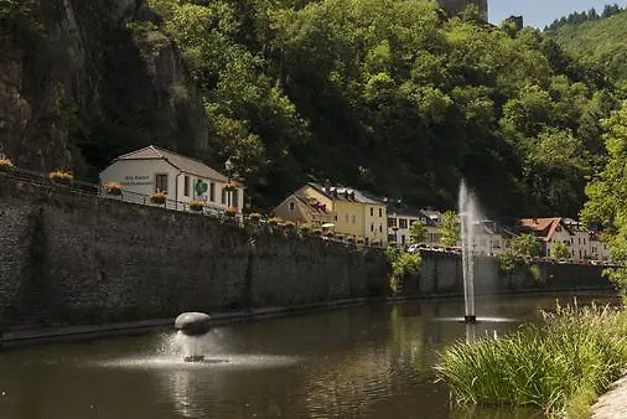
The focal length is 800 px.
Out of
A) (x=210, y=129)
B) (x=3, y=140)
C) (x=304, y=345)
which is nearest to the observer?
(x=304, y=345)

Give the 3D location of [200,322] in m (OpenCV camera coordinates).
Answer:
(-3.30, 3.31, 24.58)

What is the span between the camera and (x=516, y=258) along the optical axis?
238 feet

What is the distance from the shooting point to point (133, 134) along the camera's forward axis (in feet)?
169

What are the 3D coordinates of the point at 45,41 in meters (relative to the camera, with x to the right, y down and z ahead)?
(-13.70, -8.68, 42.14)

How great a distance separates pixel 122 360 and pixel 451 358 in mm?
10420

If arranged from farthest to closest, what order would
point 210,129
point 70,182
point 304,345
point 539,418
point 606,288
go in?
1. point 606,288
2. point 210,129
3. point 70,182
4. point 304,345
5. point 539,418

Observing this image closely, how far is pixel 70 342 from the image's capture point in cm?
2717

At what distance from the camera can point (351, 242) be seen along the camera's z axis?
182 ft

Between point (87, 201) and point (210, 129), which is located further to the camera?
point (210, 129)

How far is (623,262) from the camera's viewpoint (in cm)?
2773

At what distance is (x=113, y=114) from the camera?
52747mm

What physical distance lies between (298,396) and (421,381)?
3250 millimetres

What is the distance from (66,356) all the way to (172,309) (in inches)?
487

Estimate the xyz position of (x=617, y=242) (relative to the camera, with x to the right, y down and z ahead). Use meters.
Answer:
(10.82, 1.18, 27.95)

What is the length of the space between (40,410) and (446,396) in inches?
294

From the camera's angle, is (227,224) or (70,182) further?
(227,224)

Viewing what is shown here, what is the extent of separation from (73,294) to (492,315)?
71.9ft

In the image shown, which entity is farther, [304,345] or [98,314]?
[98,314]

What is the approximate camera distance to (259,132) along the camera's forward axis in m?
77.8

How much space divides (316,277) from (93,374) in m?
29.5

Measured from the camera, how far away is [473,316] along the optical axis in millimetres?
39636

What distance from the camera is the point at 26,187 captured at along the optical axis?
2861cm
